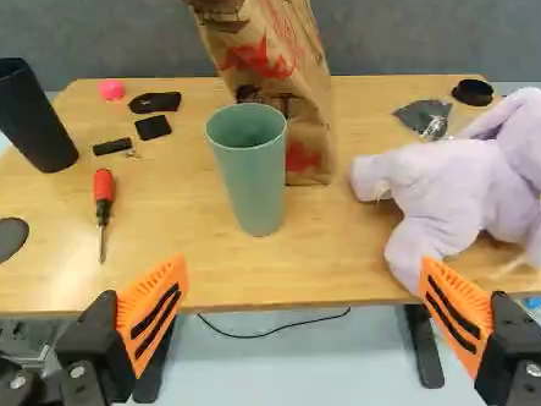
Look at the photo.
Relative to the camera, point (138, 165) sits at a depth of 54.6 cm.
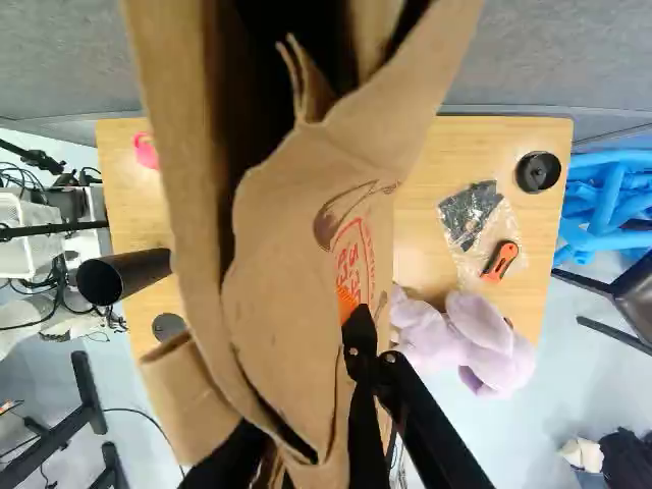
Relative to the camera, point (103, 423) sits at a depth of 150.2 cm.
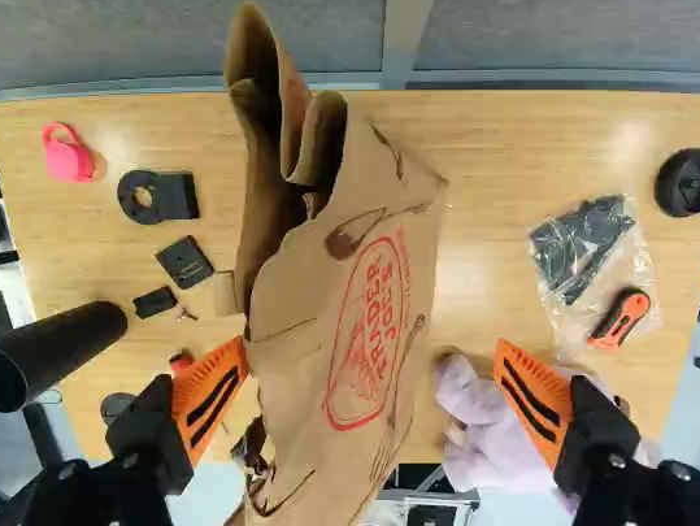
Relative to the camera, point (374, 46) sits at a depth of 35.8 cm.
